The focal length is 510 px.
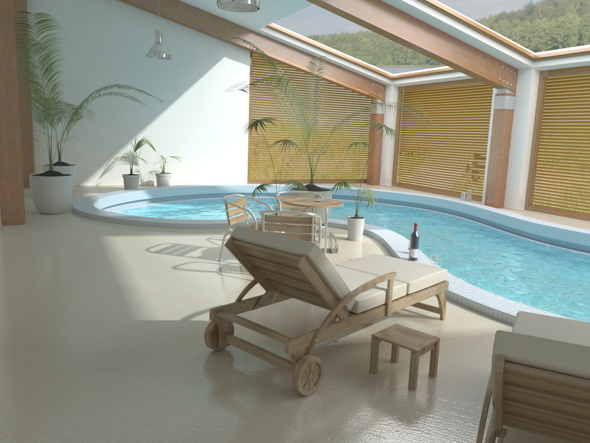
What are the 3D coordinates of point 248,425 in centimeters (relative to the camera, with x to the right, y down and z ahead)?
(-24, 104, 260)

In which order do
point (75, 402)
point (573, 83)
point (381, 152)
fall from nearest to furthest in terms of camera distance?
point (75, 402), point (573, 83), point (381, 152)

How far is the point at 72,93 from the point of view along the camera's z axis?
12319 mm

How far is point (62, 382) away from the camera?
2.96m

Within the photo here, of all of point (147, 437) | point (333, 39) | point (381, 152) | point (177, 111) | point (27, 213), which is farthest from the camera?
point (333, 39)

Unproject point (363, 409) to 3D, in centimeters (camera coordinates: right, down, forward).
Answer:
(37, 103, 280)

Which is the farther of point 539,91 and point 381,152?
point 381,152

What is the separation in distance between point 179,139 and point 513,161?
827cm

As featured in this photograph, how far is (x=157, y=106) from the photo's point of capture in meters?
13.2

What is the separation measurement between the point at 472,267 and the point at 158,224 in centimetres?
462

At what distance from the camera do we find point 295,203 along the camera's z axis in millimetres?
5648

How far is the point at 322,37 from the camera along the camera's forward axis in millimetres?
20870

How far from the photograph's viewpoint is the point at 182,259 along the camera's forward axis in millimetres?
5882

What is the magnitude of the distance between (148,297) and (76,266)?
1.38 meters

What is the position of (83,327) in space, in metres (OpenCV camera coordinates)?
(-1.57, 0.79, 3.79)

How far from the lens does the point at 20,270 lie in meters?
5.21

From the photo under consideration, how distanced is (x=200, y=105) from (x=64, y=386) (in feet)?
37.8

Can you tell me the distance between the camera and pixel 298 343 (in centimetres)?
290

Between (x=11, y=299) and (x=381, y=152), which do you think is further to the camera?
(x=381, y=152)

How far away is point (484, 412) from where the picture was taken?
6.36 feet

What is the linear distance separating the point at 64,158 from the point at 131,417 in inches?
443

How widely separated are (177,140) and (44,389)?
443 inches
